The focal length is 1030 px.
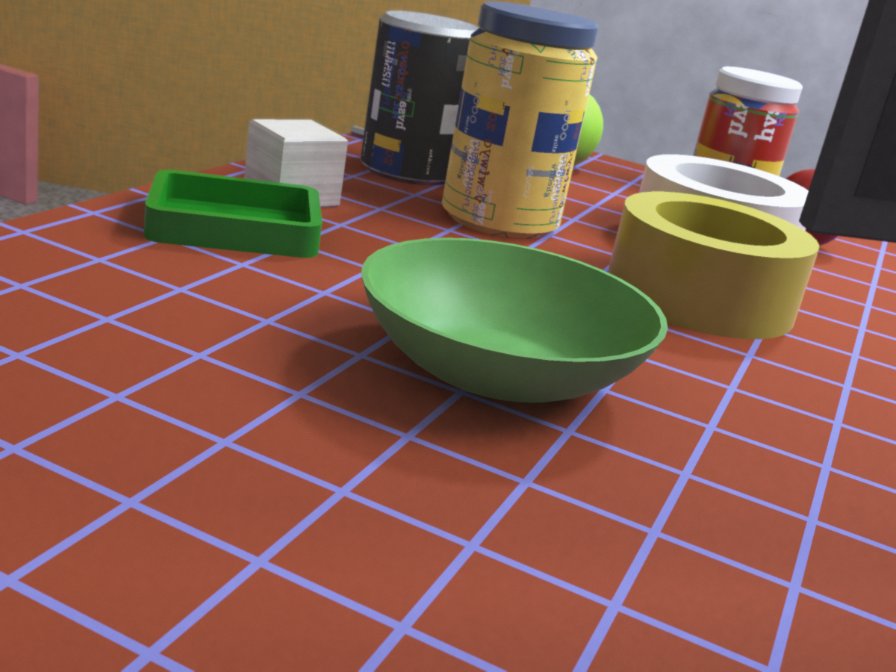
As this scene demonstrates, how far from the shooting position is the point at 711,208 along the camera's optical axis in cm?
62.9

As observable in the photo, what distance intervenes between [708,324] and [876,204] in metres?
0.278

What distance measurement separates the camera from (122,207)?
0.588 metres

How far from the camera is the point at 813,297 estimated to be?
0.651 metres

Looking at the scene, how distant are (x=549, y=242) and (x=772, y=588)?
13.78 inches

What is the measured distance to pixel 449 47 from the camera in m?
0.696

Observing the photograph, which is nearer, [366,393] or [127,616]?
[127,616]

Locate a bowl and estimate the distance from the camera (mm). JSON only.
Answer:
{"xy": [510, 317], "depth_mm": 511}

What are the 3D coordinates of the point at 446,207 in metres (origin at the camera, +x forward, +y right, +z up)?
(0.670, -0.001, 0.084)

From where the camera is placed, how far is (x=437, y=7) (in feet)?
10.083

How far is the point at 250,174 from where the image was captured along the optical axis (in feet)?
2.135

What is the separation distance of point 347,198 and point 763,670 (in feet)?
1.457

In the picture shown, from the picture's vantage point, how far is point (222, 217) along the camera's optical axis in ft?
1.794

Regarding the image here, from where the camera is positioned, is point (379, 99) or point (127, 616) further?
point (379, 99)

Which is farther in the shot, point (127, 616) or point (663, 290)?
point (663, 290)

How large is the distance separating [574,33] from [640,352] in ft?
0.875

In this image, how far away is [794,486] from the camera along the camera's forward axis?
418mm

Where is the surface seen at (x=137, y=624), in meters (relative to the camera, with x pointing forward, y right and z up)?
(0.283, -0.086, -0.079)
